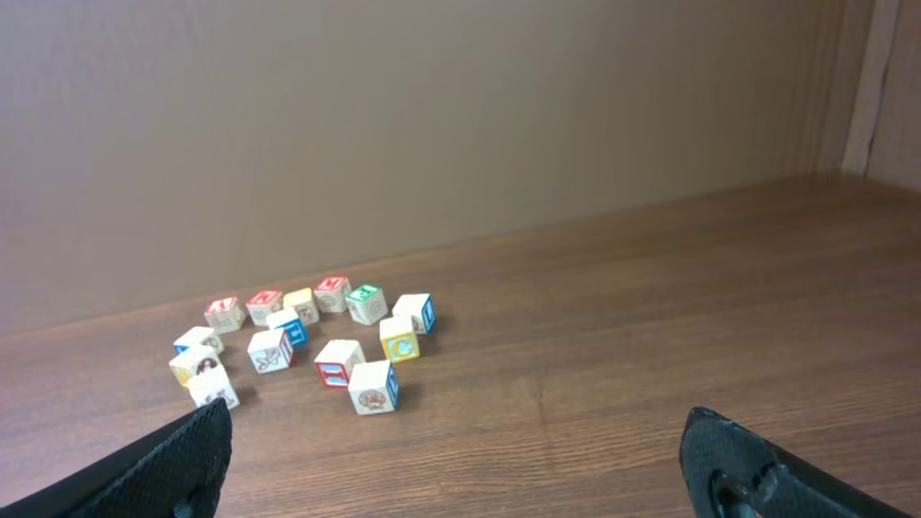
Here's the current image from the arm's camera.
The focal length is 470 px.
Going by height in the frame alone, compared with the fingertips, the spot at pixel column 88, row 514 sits lower.
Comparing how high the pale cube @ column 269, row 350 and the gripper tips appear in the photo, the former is higher.
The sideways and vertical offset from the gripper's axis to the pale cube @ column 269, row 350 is 18 centimeters left and 20 centimeters down.
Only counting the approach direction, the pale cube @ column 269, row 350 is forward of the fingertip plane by 30 centimeters.
